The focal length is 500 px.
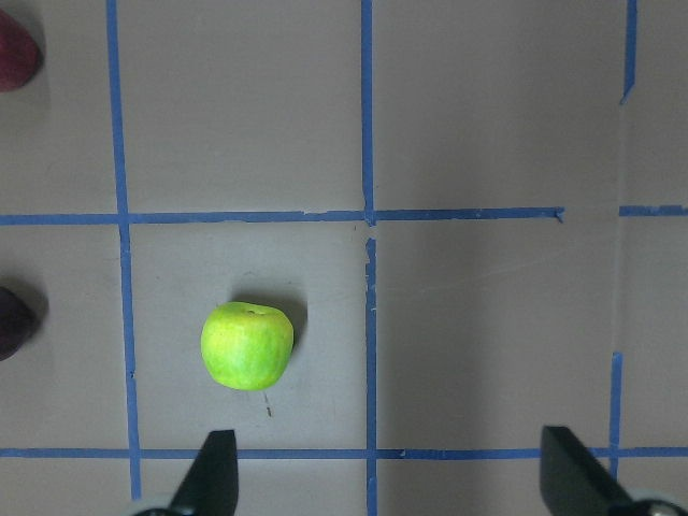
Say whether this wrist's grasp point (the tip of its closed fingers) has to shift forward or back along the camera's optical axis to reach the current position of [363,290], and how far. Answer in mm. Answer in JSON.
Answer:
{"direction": "forward", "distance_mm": 324}

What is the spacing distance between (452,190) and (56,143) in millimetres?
383

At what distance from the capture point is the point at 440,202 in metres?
0.474

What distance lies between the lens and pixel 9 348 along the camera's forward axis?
18.00 inches

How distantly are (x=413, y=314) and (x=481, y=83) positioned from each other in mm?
227

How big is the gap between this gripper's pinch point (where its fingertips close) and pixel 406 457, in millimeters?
370

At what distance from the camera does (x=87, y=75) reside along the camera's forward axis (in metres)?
0.471

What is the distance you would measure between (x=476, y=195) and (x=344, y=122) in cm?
14.3

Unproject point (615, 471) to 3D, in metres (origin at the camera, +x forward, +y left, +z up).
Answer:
(0.495, -0.267, -0.214)

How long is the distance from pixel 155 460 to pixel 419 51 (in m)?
0.480

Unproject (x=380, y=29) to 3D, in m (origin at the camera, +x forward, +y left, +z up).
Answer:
(0.461, -0.029, 0.211)

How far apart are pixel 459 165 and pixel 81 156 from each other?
36.3 cm

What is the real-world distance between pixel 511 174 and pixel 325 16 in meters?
0.228

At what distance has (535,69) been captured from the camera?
1.511ft

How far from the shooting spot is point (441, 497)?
0.502 meters

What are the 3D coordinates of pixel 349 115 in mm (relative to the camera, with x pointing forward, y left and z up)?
(469, -1, 134)

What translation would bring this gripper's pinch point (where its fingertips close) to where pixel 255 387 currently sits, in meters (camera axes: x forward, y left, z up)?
(0.278, 0.094, -0.057)

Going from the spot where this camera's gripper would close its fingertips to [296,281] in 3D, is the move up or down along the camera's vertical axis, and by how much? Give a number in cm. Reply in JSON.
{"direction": "up", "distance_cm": 3.5}

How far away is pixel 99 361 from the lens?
498 mm

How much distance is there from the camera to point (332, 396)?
496 millimetres

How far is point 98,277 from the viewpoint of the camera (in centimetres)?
49.0

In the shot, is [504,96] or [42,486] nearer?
[504,96]

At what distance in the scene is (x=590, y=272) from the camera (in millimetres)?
477
